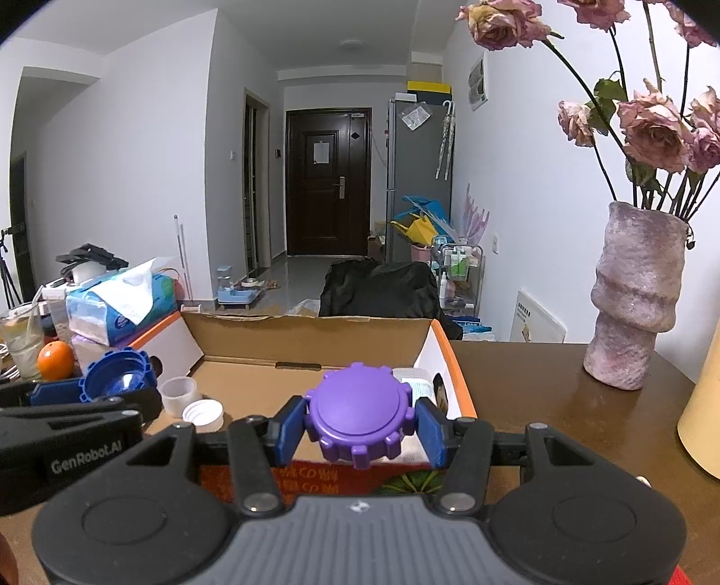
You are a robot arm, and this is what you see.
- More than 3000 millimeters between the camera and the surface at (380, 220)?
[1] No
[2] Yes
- [2]
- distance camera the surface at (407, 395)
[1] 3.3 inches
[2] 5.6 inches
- [2]
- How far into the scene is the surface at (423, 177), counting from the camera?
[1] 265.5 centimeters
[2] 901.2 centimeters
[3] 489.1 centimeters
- [1]
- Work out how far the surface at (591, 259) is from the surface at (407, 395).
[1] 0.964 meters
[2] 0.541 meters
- [1]
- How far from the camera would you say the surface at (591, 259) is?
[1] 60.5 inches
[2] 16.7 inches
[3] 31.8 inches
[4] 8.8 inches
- [3]
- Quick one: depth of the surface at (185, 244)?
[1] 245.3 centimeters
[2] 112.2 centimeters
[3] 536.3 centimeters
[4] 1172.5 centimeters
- [1]
